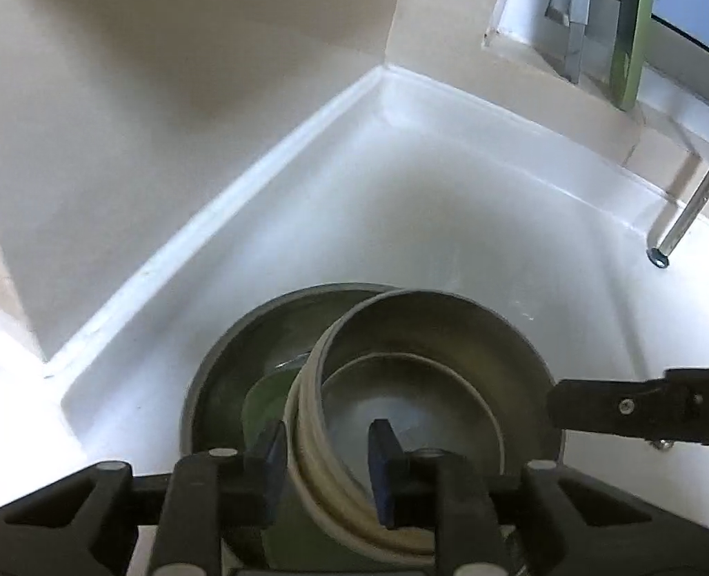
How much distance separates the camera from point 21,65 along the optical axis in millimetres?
136

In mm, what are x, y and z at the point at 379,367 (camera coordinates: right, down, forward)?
(10, 30, 196)

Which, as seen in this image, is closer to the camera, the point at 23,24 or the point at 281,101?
the point at 23,24

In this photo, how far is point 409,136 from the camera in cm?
54.0

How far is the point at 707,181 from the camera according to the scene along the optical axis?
421mm

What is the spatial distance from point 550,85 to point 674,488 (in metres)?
0.40

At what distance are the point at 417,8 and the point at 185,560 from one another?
1.794ft

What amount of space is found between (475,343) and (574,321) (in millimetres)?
244

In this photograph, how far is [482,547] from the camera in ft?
0.22

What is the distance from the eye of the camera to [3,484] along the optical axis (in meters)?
0.21

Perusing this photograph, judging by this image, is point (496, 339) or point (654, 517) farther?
point (496, 339)

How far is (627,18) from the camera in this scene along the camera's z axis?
431 millimetres

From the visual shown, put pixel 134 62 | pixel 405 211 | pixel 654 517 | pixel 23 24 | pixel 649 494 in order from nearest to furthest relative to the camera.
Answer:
pixel 654 517 → pixel 23 24 → pixel 134 62 → pixel 649 494 → pixel 405 211

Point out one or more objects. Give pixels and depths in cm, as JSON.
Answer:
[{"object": "green plate", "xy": [268, 400], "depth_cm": 27.0}, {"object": "large dark steel plate", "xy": [220, 365], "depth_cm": 26.4}]

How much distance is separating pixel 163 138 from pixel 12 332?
0.12 meters

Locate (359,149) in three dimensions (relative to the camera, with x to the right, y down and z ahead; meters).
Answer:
(0.006, -0.137, 0.497)

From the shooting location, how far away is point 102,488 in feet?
0.26

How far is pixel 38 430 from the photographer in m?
0.24
